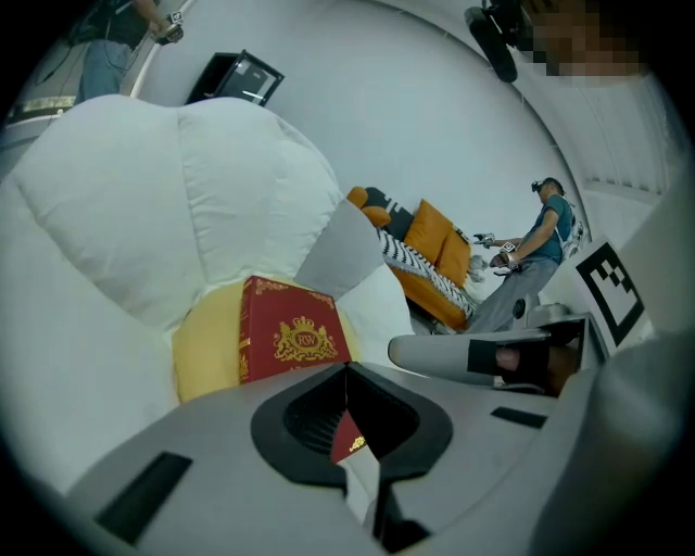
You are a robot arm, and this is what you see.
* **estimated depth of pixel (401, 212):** 139.0 cm
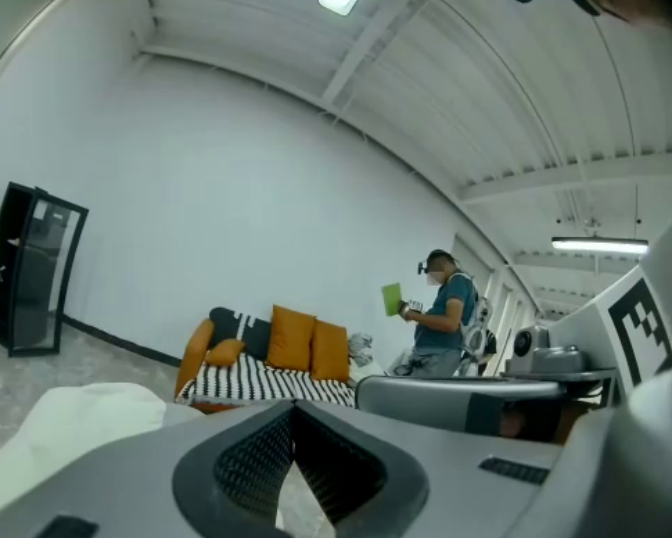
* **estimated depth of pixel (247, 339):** 146.1 cm
